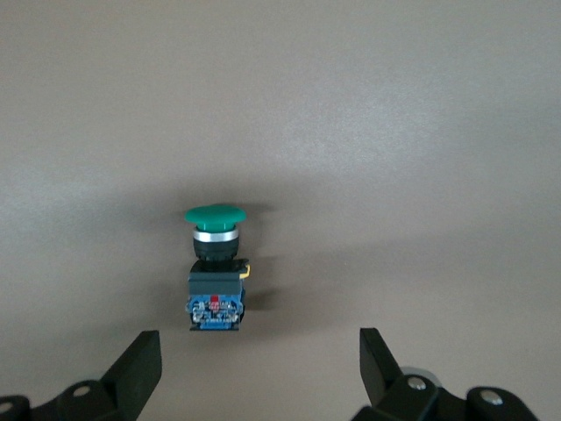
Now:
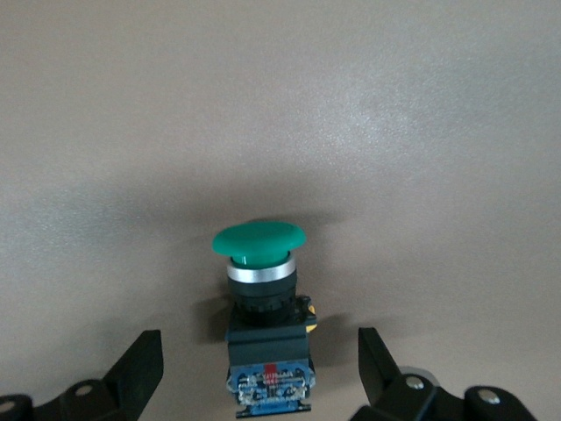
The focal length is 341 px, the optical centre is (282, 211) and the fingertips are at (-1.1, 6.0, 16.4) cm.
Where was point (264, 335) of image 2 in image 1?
[212, 276]
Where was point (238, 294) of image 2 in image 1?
[198, 248]
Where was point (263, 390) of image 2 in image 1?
[208, 313]
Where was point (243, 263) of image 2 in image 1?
[203, 229]
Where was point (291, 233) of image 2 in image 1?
[237, 212]
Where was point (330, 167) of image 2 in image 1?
[271, 173]
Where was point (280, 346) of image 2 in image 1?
[223, 285]
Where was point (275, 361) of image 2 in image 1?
[218, 294]
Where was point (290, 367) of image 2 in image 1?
[227, 299]
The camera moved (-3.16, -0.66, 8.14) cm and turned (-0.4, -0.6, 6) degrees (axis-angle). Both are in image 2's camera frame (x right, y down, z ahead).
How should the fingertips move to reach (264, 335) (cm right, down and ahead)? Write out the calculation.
Same point in image 1: (212, 276)
Lens distortion: small
With the camera's turn undone = (212, 276) rotated by (0.4, 0.6, -6) degrees = (223, 280)
Disparity in y = 280 - 335 = -55 px
Pixels from centre = 280 - 211 = 69 px
Depth = (focal length * move down - pixels from centre * move ahead) / disparity = (341 * (-0.66) - 69 * 8.14) / (-55) = (-225.06 - 561.66) / (-55) = -786.72 / (-55) = 14.3 cm
Right of the camera = (x - centre x) * depth / focal length = (264 - 282) * 14.3 / 341 = -0.8 cm
Down from the camera = (y - centre y) * depth / focal length = (335 - 211) * 14.3 / 341 = 5.2 cm
From the fingertips = (right, down, depth) - fingertips = (-0.8, 5.2, 14.3) - (-1.1, 6.0, 16.4) = (0.3, -0.8, -2.1) cm
Is that point where the fingertips would close? yes
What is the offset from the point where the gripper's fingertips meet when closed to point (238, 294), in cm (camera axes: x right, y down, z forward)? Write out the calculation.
Same point in image 1: (198, 248)
Lens distortion: small
With the camera's turn undone = (198, 248) rotated by (0.4, 0.6, -6) degrees = (206, 254)
Disparity in y = 254 - 294 = -40 px
Pixels from centre = 254 - 211 = 43 px
Depth = (focal length * move down - pixels from centre * move ahead) / disparity = (341 * (-0.66) - 43 * 8.14) / (-40) = (-225.06 - 350.02) / (-40) = -575.08 / (-40) = 14.4 cm
Right of the camera = (x - centre x) * depth / focal length = (238 - 282) * 14.4 / 341 = -1.9 cm
Down from the camera = (y - centre y) * depth / focal length = (294 - 211) * 14.4 / 341 = 3.5 cm
From the fingertips = (right, down, depth) - fingertips = (-1.9, 3.5, 14.4) - (-1.1, 6.0, 16.4) = (-0.8, -2.5, -2.0) cm
Is that point where the fingertips would close? no
